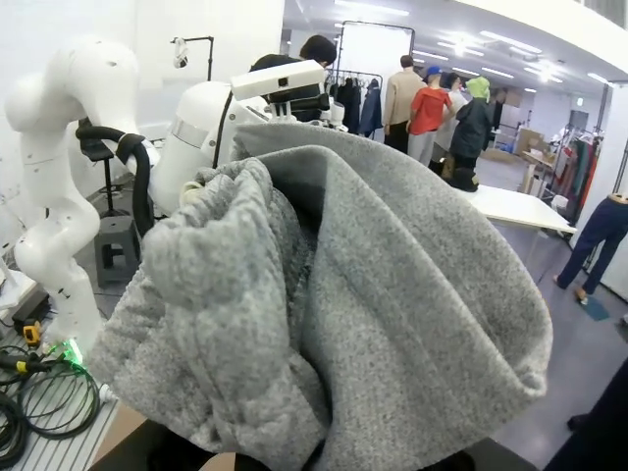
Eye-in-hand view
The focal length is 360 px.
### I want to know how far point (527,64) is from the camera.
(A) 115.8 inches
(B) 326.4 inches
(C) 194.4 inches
(C)

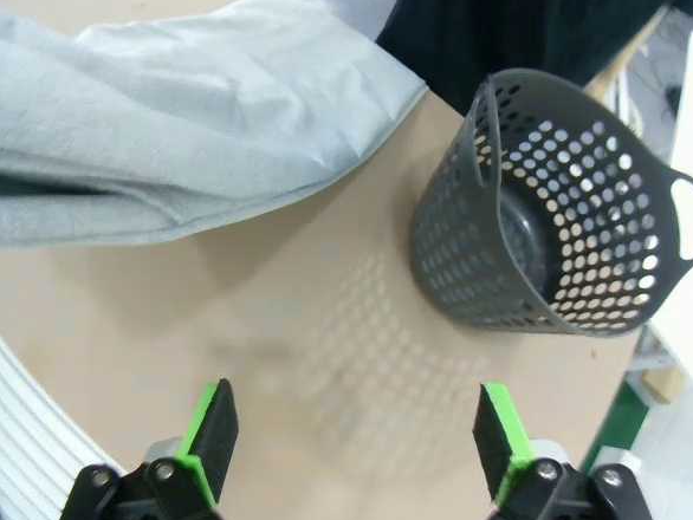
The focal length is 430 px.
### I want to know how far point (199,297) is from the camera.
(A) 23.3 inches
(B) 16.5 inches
(B)

